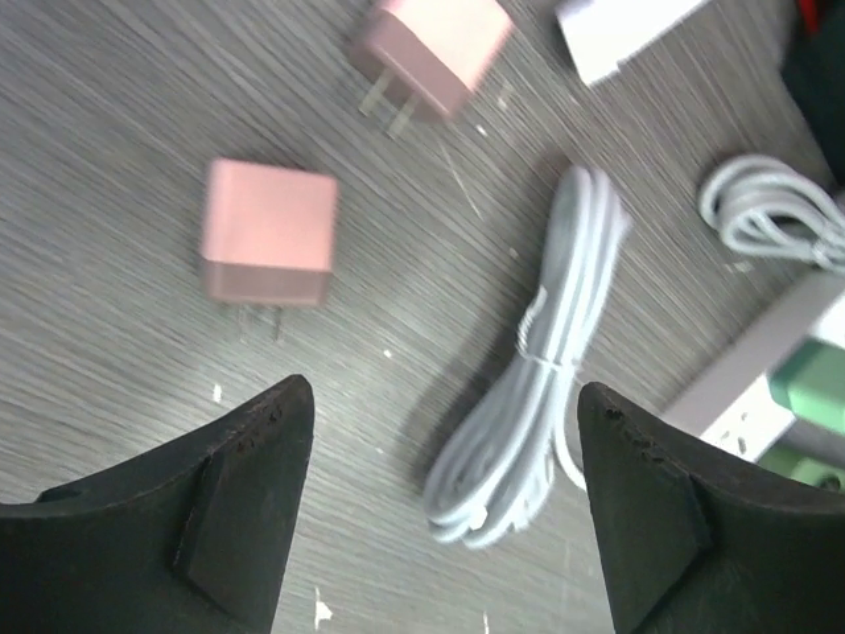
> Does hugging the right side of the frame give less or more clearance from the plug located at (832,383) than hugging the left side?
less
> If the plug located at (832,383) gets towed away from the middle of the image, which side goes first, left or right?
right
